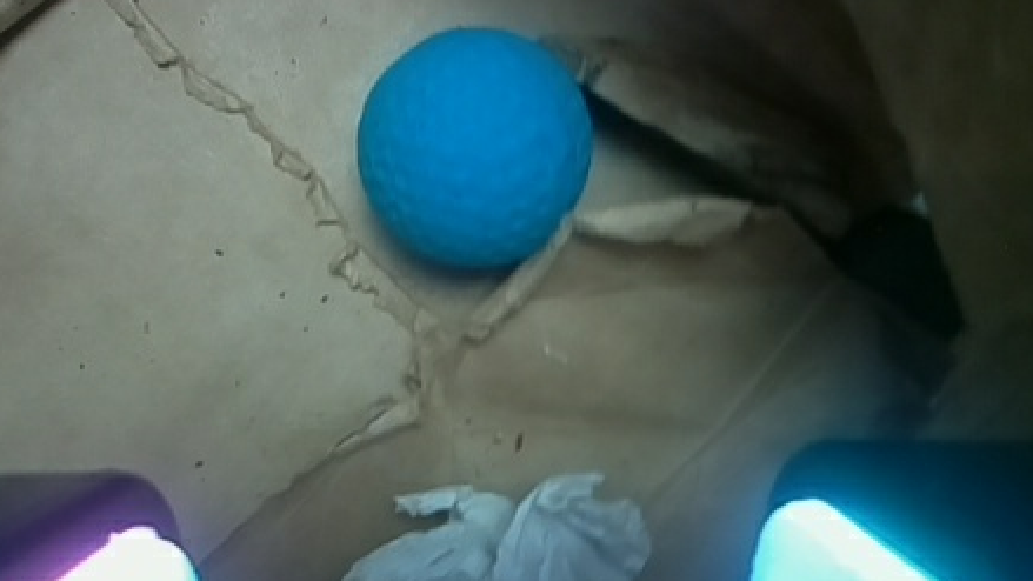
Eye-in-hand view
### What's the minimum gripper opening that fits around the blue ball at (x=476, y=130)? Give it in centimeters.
approximately 3.8 cm

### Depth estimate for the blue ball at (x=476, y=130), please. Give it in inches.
approximately 4.6 in

